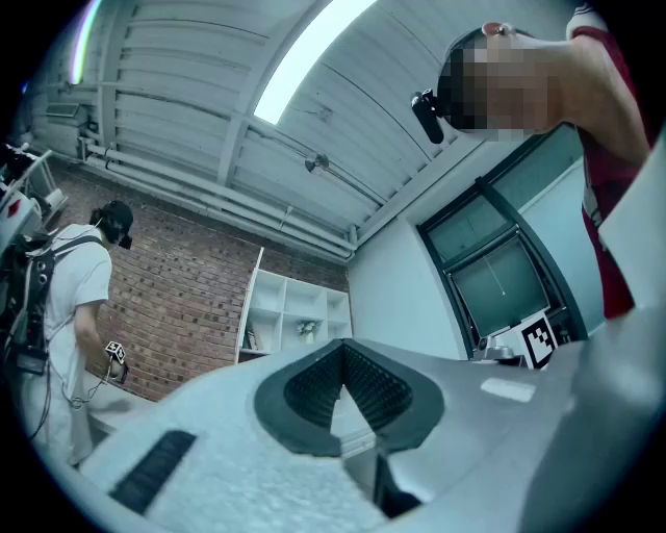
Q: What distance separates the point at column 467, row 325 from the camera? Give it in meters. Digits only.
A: 1.121
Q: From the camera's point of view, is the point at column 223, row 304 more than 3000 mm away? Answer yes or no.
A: no
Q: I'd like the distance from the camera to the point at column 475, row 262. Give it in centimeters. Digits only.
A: 129.8
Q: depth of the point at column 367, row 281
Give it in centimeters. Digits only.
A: 198.2
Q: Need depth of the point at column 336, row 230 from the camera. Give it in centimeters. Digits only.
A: 227.9
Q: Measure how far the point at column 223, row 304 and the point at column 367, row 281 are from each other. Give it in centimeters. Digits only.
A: 161.8
